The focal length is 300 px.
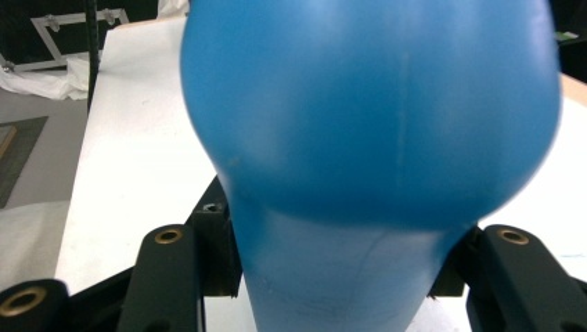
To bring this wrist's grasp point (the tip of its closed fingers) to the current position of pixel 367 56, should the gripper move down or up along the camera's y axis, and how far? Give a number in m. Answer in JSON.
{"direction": "up", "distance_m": 0.021}

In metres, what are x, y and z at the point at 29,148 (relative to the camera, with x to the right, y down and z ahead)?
(-1.173, -0.075, 1.331)

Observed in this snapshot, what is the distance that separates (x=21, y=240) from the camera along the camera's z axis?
1.143ft

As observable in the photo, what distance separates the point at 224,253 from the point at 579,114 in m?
0.395

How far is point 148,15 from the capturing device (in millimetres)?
1630

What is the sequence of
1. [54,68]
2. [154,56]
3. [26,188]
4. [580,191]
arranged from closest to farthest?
1. [580,191]
2. [154,56]
3. [26,188]
4. [54,68]

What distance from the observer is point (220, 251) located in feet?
0.250

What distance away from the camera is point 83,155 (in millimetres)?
284

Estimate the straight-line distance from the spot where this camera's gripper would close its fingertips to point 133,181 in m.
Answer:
0.206

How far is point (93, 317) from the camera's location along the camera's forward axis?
61mm

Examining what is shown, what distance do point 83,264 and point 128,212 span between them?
0.151 ft

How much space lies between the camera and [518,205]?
227 millimetres

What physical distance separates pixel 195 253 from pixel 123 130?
0.967 ft

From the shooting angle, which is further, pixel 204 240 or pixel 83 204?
pixel 83 204

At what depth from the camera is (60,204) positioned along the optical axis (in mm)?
397

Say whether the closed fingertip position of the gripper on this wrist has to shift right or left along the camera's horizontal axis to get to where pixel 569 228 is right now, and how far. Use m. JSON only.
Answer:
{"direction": "right", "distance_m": 0.186}

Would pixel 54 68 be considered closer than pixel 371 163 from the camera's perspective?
No

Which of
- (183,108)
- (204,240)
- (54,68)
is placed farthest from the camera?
(54,68)

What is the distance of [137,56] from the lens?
439 mm

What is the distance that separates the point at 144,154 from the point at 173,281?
0.843ft

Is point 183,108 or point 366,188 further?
point 183,108

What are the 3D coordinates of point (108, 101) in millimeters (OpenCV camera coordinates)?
(-217, -75, 352)

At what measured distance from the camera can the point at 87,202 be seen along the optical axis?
0.795 feet

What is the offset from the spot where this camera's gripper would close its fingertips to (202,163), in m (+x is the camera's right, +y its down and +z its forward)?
(-0.090, -0.008, 0.158)

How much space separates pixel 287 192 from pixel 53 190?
4.731ft

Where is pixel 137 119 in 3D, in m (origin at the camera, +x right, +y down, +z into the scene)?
(-0.167, -0.049, 0.323)

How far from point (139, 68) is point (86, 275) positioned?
305 millimetres
